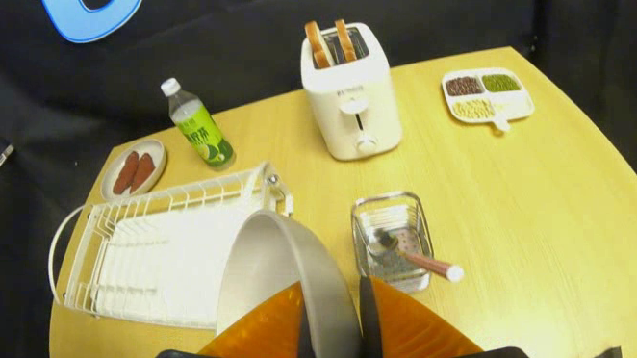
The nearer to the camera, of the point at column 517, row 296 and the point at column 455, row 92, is the point at column 517, row 296.
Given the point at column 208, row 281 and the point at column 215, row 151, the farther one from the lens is the point at column 215, row 151.
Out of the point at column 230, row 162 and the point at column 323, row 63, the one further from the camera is the point at column 230, row 162.
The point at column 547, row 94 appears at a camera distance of 43.6 cm.
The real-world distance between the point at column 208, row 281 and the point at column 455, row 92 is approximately 50.8 cm.
